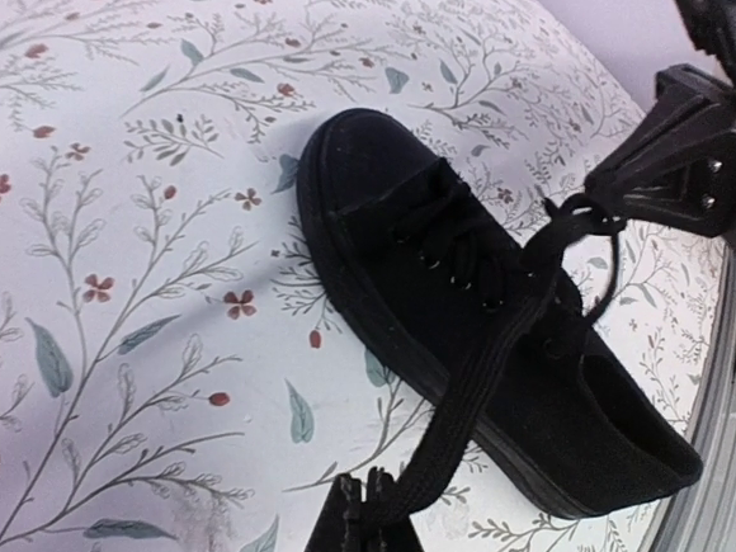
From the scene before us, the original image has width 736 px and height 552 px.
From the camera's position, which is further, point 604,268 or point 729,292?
point 729,292

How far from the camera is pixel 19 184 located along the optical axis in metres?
0.156

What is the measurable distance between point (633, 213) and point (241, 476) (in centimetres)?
20.3

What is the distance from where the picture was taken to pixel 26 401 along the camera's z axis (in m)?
0.126

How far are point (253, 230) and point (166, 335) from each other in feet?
0.211

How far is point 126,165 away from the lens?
7.24 inches

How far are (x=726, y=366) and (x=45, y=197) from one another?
56.5 cm

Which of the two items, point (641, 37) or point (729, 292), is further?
point (641, 37)

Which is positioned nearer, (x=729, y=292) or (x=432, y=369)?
(x=432, y=369)

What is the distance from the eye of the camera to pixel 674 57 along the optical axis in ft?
1.556

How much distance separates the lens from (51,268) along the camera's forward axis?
0.493 ft

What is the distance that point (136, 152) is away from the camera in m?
0.188

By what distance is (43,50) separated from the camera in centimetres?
18.8

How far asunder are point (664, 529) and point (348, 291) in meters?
0.279

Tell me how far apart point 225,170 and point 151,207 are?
0.043 m

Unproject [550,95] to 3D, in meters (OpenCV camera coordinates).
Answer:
(0.187, -0.184, 0.391)

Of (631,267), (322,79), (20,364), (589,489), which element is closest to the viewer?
(20,364)

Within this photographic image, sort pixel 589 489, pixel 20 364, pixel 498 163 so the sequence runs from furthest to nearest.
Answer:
pixel 498 163
pixel 589 489
pixel 20 364

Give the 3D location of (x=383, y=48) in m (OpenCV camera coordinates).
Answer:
(0.013, -0.177, 0.307)

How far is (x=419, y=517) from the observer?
169 mm

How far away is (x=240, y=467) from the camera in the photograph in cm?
15.1

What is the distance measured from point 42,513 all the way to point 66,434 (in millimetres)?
33

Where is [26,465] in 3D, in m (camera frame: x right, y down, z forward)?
(-0.128, 0.071, 0.116)
